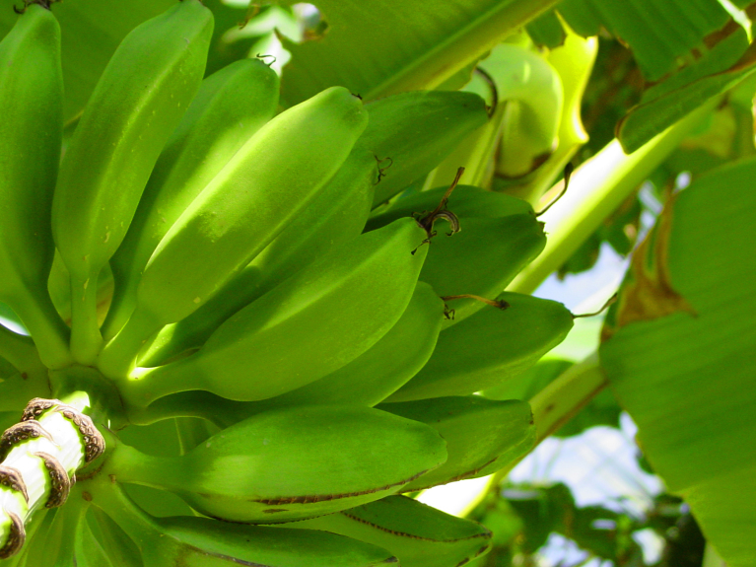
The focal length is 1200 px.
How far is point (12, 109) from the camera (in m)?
0.469
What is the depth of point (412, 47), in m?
0.674
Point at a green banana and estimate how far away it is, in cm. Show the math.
Position in the image: (8, 178)
Endpoints: (33, 3), (41, 357)
Size in pixels = √((41 − 33)² + (357 − 3)²) = 354 px
Actual size ≈ 14.0 cm
Depth = focal length × actual size ÷ size in pixels = 1200 × 14.0 ÷ 354 = 47.5 cm
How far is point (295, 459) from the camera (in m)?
0.430
